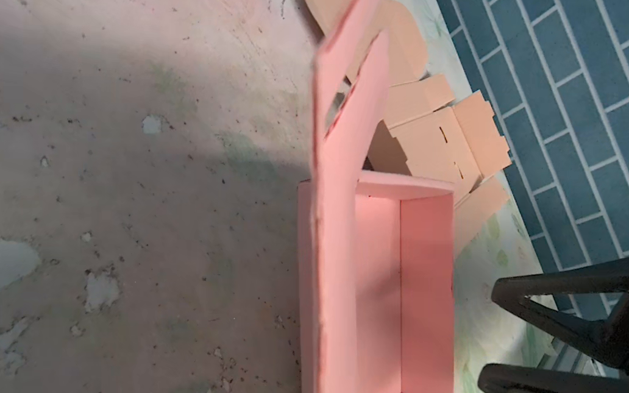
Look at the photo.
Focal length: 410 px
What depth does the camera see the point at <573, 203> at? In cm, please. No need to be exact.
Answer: roughly 64 centimetres
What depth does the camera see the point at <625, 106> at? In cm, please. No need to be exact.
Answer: roughly 59 centimetres
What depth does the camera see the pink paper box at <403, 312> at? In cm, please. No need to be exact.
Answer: roughly 29 centimetres
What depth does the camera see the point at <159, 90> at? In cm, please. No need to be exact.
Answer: roughly 26 centimetres
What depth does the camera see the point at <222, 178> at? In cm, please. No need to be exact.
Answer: roughly 26 centimetres
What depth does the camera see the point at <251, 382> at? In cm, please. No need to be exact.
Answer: roughly 22 centimetres
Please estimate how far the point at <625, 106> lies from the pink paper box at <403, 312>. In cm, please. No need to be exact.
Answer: roughly 52 centimetres
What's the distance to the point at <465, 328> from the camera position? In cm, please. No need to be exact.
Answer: roughly 40 centimetres
